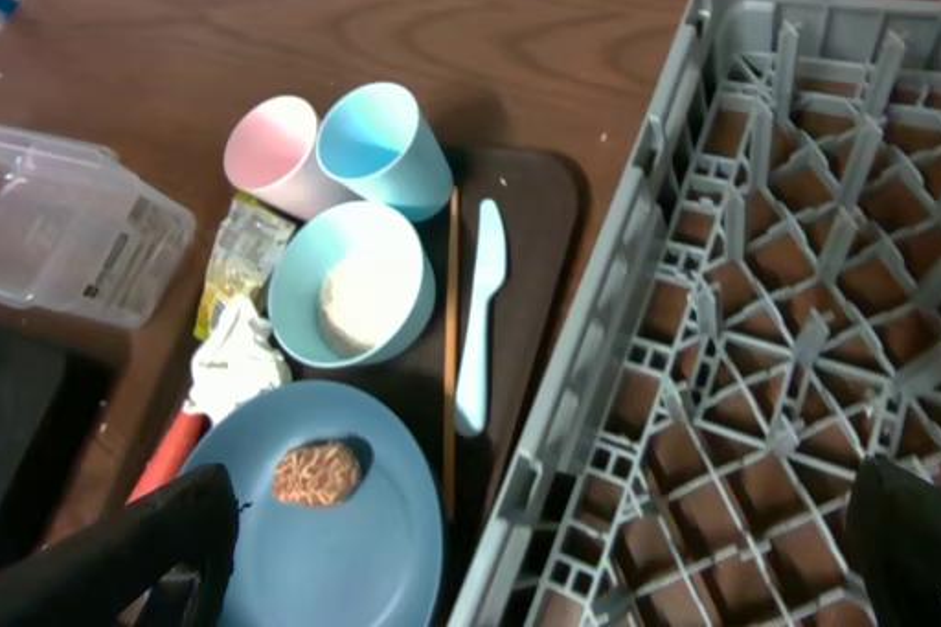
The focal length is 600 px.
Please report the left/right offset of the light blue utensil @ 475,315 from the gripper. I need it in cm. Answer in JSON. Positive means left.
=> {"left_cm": 5.1}
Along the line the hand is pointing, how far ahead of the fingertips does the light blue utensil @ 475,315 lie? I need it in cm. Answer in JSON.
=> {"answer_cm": 29.7}
